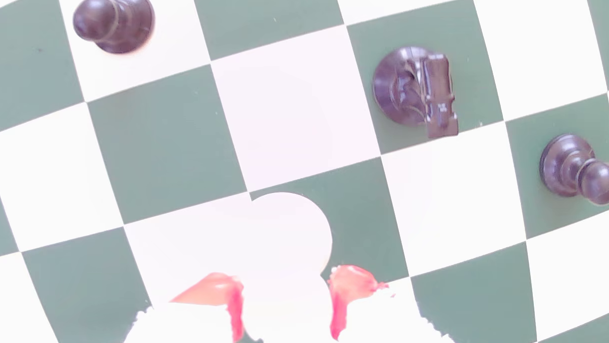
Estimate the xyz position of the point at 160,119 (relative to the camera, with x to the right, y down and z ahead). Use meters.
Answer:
(-0.039, -0.014, 0.164)

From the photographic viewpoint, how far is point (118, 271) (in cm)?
17.2

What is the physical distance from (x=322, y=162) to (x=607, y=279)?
0.10 m

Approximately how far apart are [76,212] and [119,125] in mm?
29

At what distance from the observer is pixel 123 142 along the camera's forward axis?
0.17m

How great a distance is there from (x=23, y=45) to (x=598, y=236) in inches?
7.17

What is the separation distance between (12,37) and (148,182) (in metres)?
0.06

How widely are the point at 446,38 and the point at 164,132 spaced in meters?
0.08

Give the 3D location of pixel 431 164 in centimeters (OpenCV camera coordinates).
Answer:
(3.5, -0.2, 16.7)

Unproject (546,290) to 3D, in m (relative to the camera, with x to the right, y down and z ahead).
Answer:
(0.075, 0.037, 0.174)

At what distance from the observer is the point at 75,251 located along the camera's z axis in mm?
171

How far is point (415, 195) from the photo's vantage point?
0.552 feet

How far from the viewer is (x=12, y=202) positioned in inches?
6.60

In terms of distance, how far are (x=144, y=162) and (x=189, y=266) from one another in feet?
0.10

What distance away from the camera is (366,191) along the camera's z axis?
168 millimetres

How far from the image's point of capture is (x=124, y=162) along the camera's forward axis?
0.17 m

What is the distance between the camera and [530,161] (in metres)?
0.17

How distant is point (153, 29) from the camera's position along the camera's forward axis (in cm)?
15.9
